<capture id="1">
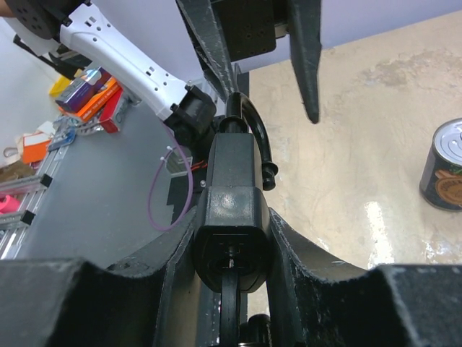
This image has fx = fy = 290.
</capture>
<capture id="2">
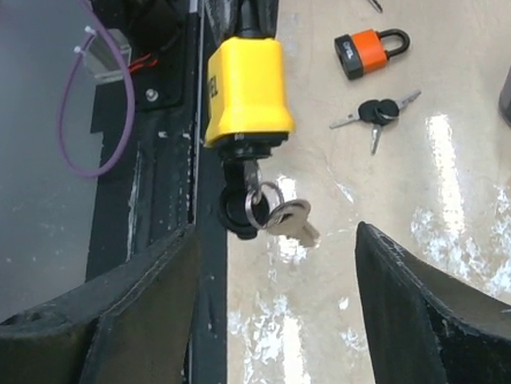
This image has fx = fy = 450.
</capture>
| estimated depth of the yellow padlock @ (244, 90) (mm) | 153 |
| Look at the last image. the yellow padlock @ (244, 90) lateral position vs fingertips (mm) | left by 10 |
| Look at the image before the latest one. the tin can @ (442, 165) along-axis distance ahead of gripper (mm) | 140 |
